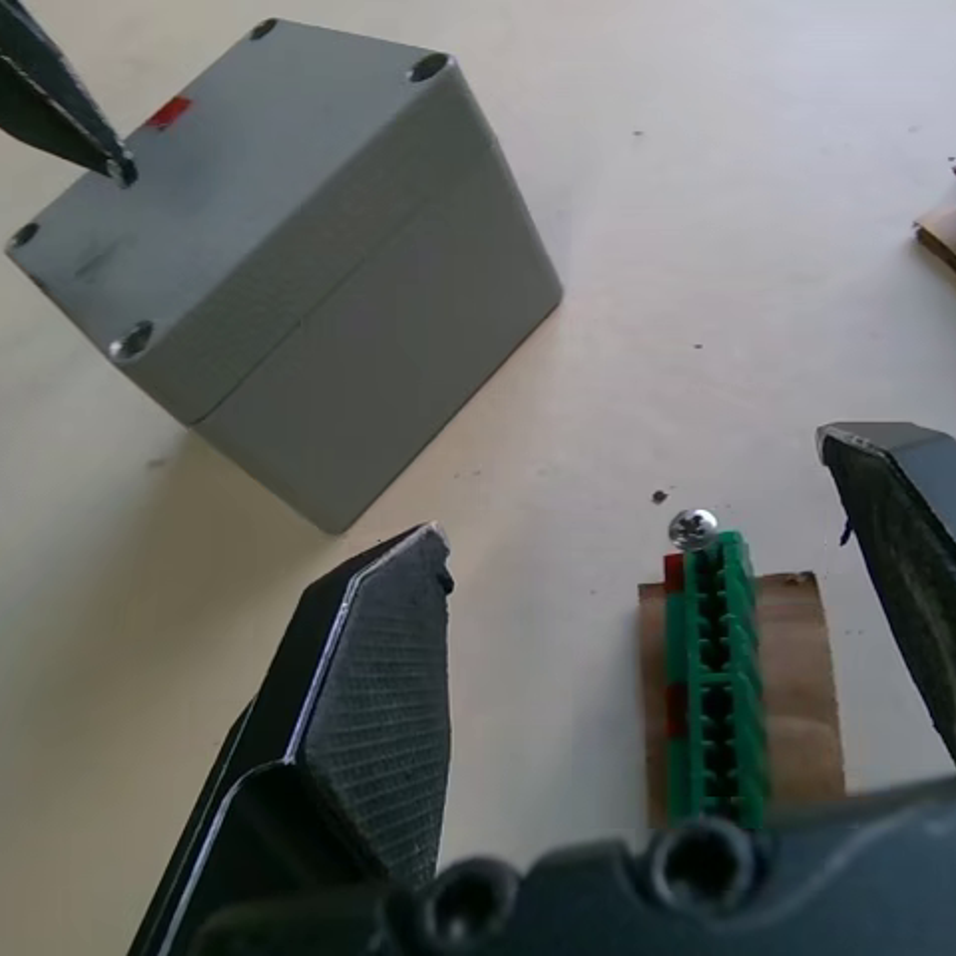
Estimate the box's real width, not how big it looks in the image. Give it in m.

approximately 0.077 m

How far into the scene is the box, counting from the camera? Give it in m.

approximately 0.131 m

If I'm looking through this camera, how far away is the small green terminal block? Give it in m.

approximately 0.113 m

